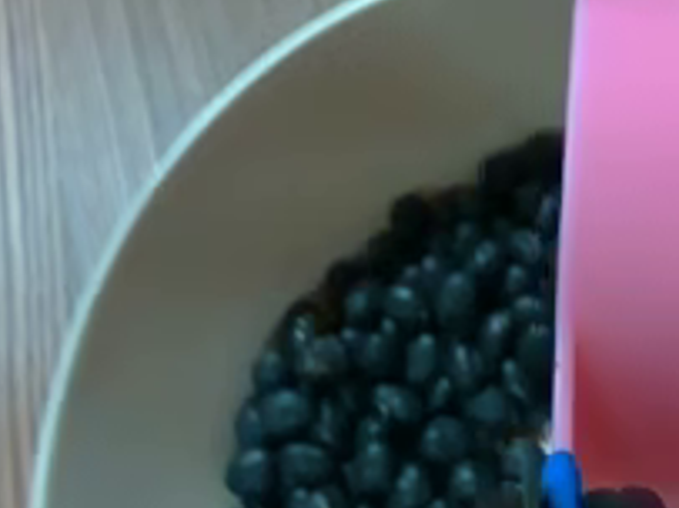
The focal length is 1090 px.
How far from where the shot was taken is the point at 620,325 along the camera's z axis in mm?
111

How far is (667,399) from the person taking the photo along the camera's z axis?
0.112m

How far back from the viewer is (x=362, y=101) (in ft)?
0.670

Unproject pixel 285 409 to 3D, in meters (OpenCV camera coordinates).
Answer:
(-0.009, 0.030, 0.221)

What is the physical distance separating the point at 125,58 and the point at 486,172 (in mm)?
193

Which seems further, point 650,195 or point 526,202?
point 526,202

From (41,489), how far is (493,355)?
8.1 centimetres

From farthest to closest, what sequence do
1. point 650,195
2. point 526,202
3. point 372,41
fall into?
point 526,202, point 372,41, point 650,195

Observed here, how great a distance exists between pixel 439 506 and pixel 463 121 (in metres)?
0.074

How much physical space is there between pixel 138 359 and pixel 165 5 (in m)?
0.199

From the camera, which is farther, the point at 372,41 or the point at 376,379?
the point at 376,379

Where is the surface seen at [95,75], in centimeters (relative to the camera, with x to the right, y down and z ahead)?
(-7.9, -6.0, 38.3)

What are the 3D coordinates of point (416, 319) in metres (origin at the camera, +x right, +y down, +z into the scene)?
(0.016, 0.013, 0.220)

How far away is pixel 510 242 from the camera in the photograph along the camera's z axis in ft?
0.716

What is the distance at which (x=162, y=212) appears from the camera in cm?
20.2

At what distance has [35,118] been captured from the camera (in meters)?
0.391

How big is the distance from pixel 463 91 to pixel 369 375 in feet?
0.194

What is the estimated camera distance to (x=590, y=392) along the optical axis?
113 millimetres

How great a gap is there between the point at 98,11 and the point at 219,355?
0.210 meters

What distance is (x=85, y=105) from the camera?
1.251 ft

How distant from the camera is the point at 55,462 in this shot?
0.199 meters

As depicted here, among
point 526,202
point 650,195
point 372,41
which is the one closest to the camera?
point 650,195
